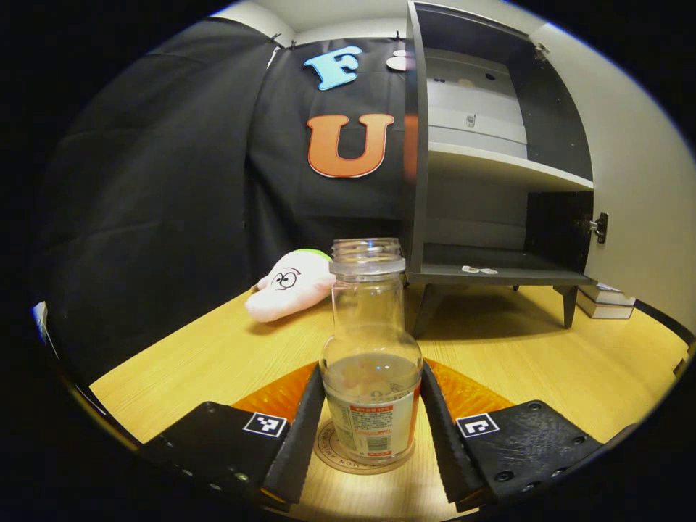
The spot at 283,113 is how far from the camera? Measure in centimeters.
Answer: Close to 69.7 cm.
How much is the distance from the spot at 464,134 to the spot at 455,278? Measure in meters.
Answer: Just about 0.457 m.
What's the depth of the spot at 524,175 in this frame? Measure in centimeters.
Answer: 28.2 cm.
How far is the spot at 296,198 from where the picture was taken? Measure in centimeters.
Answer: 74.6 cm, roughly.
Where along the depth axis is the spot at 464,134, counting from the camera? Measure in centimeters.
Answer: The spot at 464,134 sits about 45.7 cm away.
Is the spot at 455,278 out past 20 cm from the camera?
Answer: Yep.
